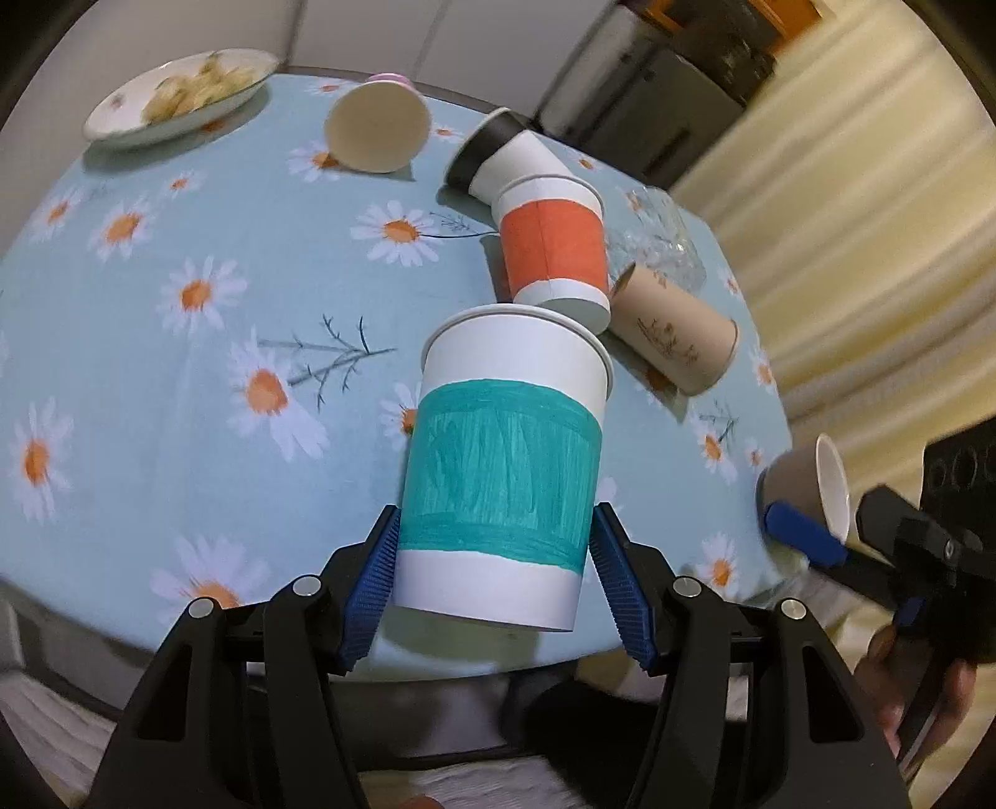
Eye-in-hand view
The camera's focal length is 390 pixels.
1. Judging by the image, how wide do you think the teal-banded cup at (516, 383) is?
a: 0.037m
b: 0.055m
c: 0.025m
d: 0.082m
b
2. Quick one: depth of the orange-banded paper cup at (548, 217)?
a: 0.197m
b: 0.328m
a
